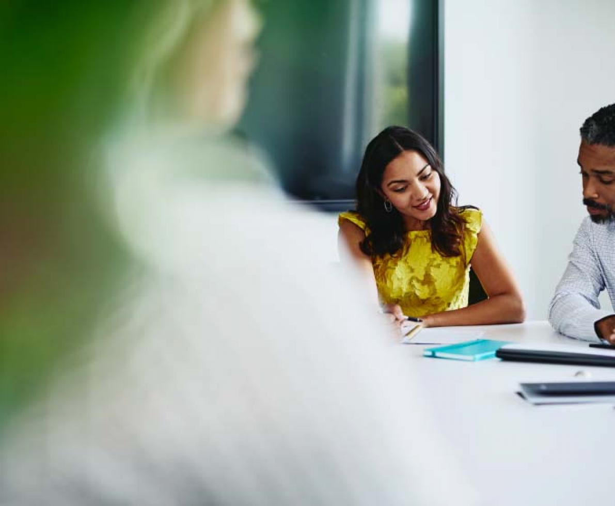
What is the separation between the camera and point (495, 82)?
287 centimetres

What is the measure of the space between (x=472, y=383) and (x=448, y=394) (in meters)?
0.53

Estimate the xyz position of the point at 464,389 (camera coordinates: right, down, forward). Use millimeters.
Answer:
(177, 153, 868)

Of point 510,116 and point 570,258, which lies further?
point 510,116

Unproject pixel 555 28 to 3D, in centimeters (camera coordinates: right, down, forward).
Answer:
(94, -85, 292)

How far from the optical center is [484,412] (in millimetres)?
741

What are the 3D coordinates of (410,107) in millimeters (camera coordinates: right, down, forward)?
(353, -501, 2648)

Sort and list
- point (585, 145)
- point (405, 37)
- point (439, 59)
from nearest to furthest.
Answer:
point (585, 145) → point (405, 37) → point (439, 59)

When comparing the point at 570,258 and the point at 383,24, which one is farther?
the point at 570,258

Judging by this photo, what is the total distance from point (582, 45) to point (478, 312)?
5.67ft

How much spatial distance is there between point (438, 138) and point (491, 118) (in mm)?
295

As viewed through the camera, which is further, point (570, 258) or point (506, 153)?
point (506, 153)

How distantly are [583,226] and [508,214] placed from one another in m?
1.27

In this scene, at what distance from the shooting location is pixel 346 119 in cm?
196

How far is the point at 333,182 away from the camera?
2.43 m

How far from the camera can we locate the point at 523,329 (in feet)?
4.84

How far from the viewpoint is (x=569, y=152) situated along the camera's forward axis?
2.97 m

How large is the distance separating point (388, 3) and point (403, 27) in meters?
1.22

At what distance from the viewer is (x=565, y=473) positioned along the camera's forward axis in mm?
491

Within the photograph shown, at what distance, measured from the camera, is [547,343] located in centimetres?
128

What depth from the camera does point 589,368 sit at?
1.05m

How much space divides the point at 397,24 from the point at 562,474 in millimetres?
918

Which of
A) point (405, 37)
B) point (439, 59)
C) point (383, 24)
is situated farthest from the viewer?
point (439, 59)
